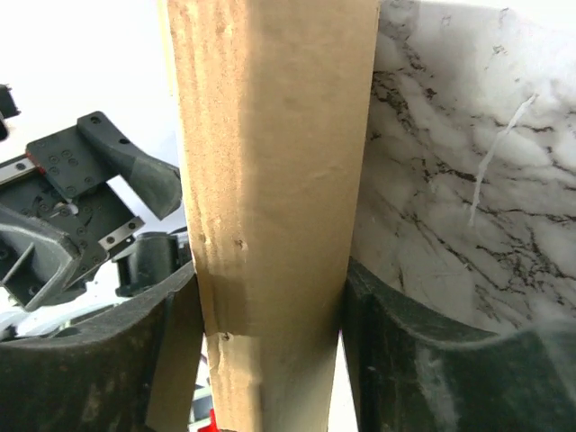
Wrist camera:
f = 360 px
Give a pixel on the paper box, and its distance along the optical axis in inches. (x=270, y=162), 3.5in
